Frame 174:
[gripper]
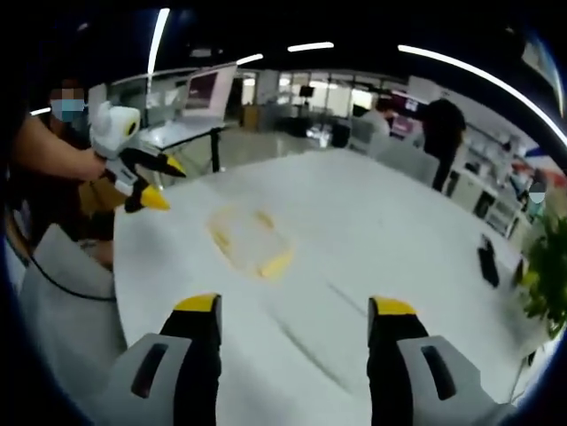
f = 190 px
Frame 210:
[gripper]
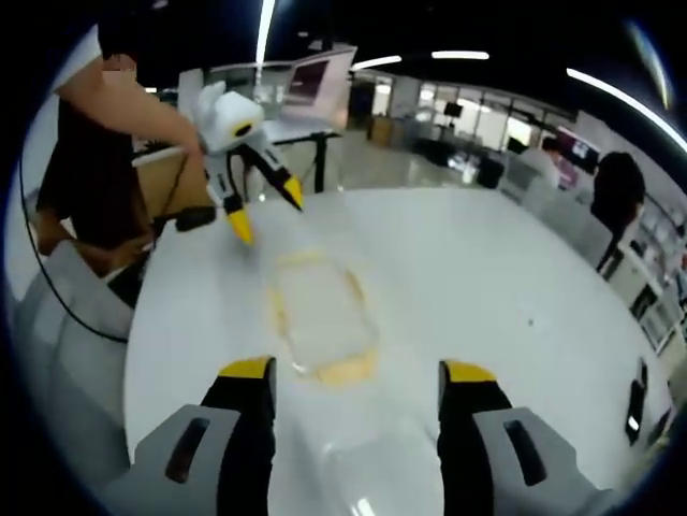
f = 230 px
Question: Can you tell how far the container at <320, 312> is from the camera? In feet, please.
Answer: The container at <320, 312> is at a depth of 0.9 ft.

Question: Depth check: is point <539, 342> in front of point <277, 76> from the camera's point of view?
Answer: yes

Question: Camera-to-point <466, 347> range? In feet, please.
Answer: The camera is separated from point <466, 347> by 0.8 ft.

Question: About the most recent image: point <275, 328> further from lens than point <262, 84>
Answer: no

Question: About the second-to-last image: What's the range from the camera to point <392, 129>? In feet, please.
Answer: By my estimate, point <392, 129> is 8.0 ft from the camera.

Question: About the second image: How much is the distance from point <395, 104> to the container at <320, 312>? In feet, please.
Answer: The segment joining point <395, 104> and the container at <320, 312> has a length of 18.4 ft.

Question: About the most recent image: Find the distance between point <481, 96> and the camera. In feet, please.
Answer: From the lens, point <481, 96> is about 11.6 ft away.

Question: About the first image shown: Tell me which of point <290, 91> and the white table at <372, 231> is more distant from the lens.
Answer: Between point <290, 91> and the white table at <372, 231>, the greater distance from the camera belongs to point <290, 91>.

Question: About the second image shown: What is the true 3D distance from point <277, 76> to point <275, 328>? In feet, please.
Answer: Taking depth into account, point <277, 76> and point <275, 328> are 18.4 ft apart.

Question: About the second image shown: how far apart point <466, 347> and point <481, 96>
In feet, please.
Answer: The distance of point <466, 347> from point <481, 96> is about 19.0 ft.

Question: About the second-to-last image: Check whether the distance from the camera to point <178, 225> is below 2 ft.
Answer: yes

